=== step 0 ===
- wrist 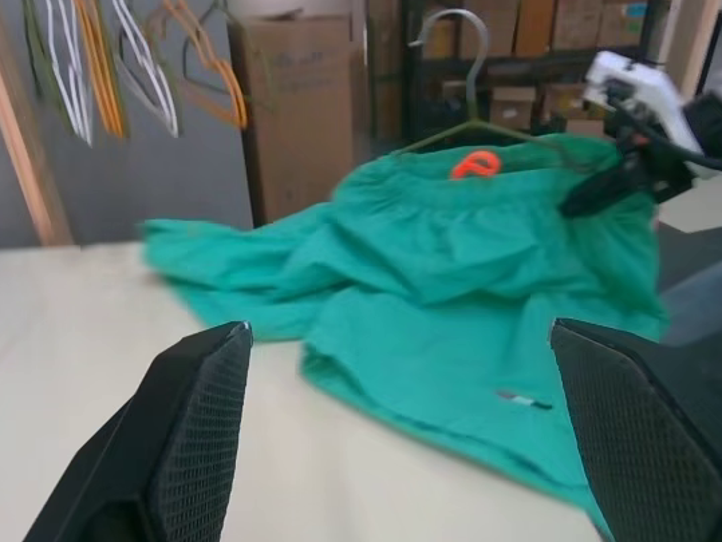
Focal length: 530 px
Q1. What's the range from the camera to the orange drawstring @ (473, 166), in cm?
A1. 45.6 cm.

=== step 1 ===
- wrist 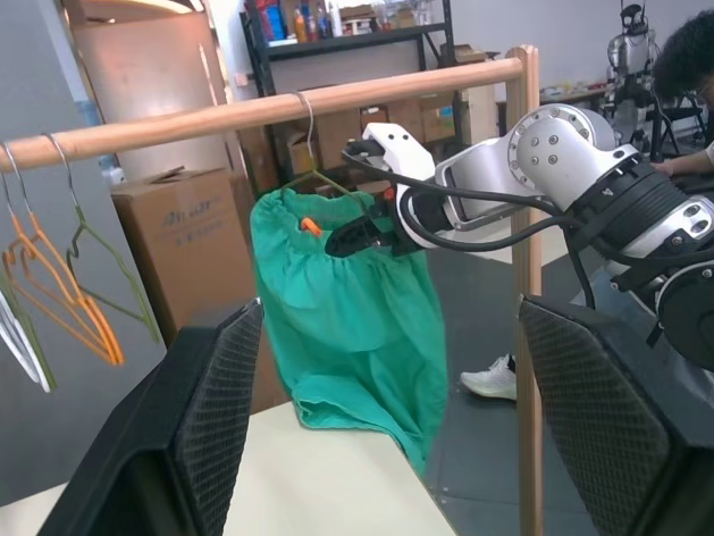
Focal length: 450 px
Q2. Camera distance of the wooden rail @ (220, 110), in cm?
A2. 48.0 cm.

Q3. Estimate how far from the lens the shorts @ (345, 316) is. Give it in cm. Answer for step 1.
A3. 48.0 cm.

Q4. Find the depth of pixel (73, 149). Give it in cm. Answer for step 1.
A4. 43.0 cm.

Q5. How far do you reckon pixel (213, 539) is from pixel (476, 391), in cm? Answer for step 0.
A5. 29.1 cm.

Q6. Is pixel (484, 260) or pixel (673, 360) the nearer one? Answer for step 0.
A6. Pixel (673, 360).

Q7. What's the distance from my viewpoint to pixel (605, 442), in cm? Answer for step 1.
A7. 7.2 cm.

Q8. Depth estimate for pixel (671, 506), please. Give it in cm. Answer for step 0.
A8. 6.5 cm.

